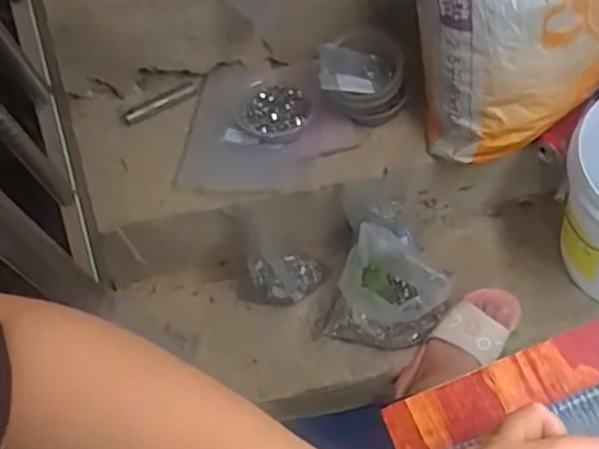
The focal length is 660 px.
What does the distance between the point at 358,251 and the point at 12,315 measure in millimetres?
702

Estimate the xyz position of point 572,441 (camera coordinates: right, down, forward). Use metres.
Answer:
(0.120, 0.096, 0.274)

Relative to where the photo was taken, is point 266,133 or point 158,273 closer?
point 266,133

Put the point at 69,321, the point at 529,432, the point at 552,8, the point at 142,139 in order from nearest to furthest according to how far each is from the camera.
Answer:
1. the point at 529,432
2. the point at 69,321
3. the point at 552,8
4. the point at 142,139

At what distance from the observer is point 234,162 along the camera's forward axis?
1079 millimetres

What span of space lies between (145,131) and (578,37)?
0.706 m

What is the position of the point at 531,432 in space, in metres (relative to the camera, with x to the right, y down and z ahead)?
(0.107, 0.096, 0.288)

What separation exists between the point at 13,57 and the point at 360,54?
1.532 ft

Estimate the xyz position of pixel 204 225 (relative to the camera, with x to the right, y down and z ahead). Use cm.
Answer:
(-14.2, 0.2, 108.4)

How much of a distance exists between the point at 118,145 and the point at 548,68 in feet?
2.296

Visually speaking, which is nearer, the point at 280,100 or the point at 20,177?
the point at 20,177

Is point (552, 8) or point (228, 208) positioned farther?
point (228, 208)

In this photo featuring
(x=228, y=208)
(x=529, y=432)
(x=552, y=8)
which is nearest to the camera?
(x=529, y=432)

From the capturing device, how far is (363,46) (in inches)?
40.83

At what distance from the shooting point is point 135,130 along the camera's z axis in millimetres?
1173

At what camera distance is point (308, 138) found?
1.048m

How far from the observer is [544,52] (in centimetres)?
82.0

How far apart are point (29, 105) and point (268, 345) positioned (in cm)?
47.9

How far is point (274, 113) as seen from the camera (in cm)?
107.0

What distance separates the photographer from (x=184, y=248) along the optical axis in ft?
3.741

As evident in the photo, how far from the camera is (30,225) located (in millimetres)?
822

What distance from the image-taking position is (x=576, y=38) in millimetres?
835

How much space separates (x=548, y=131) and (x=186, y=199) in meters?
0.560
